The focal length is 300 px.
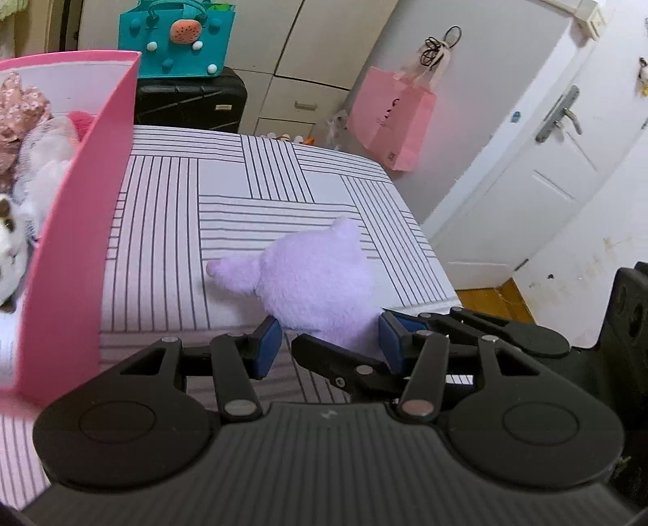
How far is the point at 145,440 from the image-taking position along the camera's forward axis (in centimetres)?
4.3

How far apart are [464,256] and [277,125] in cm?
92.7

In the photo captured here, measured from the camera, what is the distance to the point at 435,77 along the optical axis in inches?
29.92

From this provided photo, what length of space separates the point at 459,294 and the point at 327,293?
1419 mm

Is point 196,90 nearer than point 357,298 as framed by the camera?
No

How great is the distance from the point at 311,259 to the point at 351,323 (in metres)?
0.040

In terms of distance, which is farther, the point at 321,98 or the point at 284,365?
the point at 321,98

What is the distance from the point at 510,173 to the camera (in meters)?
0.776

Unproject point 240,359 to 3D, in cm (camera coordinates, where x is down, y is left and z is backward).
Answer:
(3.3, 2.6, -8.4)

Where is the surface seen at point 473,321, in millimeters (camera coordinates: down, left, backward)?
(46, -93, -173)

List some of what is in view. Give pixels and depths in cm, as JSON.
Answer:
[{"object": "white door", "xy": [539, 162], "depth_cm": 76.1}]

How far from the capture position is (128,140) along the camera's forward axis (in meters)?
0.241

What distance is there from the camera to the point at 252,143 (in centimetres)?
36.1

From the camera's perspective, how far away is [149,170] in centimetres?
26.3

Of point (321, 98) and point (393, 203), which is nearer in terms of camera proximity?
point (393, 203)

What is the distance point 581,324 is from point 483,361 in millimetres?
1674

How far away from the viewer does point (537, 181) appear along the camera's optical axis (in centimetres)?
84.1

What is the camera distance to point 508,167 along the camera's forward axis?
75.3 centimetres
